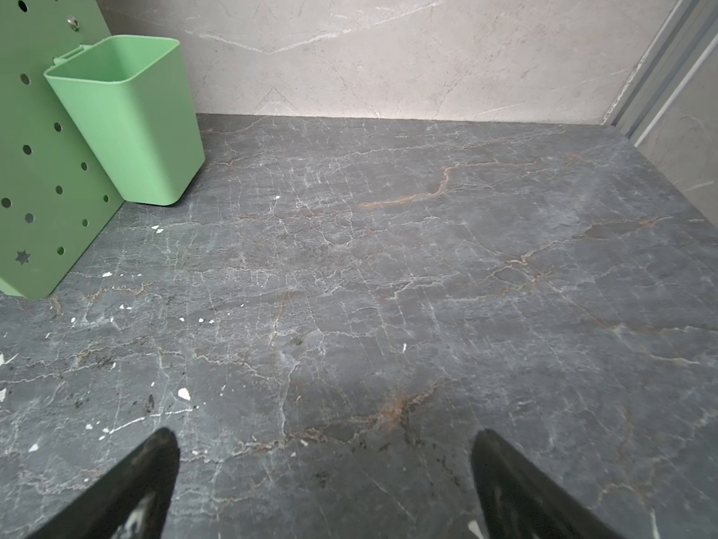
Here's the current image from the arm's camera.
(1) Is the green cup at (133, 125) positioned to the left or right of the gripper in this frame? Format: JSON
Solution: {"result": "left"}
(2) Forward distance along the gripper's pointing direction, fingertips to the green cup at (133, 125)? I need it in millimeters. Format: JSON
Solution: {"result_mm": 171}
